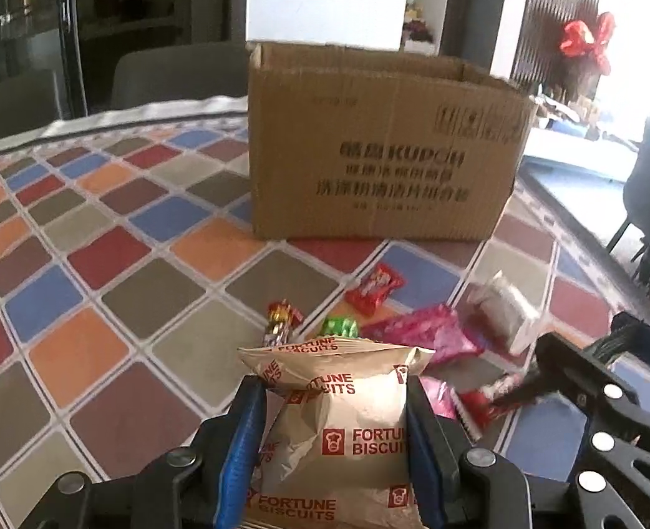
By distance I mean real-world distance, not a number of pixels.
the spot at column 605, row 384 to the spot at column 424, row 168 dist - 22.5 cm
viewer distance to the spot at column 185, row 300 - 27.2 cm
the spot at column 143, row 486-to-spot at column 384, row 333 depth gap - 18.4 cm
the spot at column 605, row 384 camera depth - 10.2 cm
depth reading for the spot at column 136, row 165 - 44.1 cm
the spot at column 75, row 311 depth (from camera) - 25.2 cm
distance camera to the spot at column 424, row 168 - 29.4 cm
